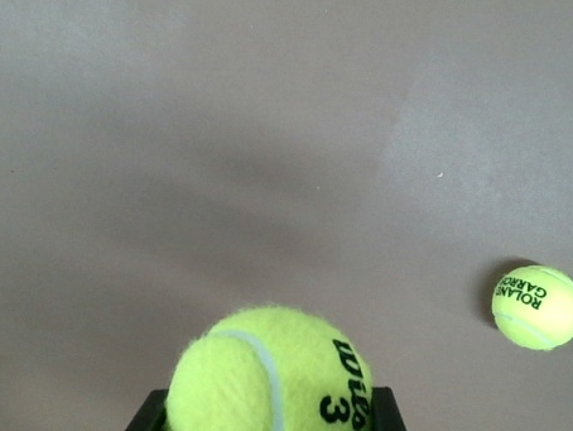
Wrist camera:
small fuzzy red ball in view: False
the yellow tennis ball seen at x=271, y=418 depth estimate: 12.0 centimeters
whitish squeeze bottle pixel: No whitish squeeze bottle in view
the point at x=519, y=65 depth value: 40.1 centimeters
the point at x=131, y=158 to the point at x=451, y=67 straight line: 30.0 centimeters
